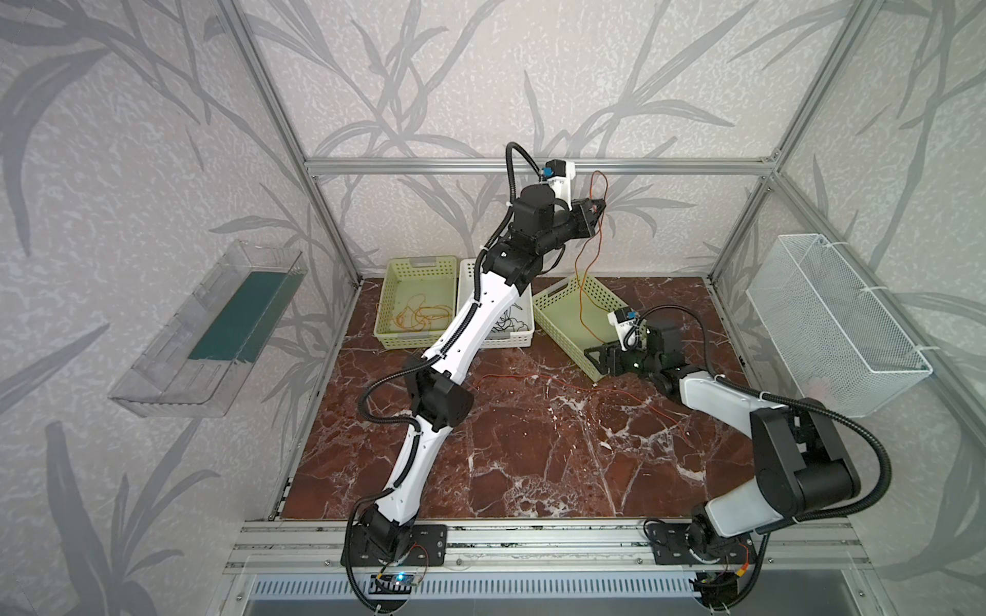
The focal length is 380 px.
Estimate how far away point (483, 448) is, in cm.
88.1
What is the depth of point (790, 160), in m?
0.94
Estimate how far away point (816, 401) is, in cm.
48.8
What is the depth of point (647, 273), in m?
1.28
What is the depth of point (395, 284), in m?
1.20
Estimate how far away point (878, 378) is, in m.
0.60
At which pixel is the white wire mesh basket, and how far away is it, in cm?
(853, 357), 62.5 cm
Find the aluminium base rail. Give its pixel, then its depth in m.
(779, 545), 0.763 m
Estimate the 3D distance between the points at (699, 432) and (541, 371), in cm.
41.1
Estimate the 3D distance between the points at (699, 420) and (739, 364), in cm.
23.3
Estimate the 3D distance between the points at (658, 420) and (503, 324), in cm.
48.2
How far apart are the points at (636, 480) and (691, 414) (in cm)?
22.9
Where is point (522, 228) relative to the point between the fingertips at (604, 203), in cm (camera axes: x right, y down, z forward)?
-16.5, 7.9, -13.6
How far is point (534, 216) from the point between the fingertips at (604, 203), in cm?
22.8
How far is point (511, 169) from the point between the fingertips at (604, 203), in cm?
24.4
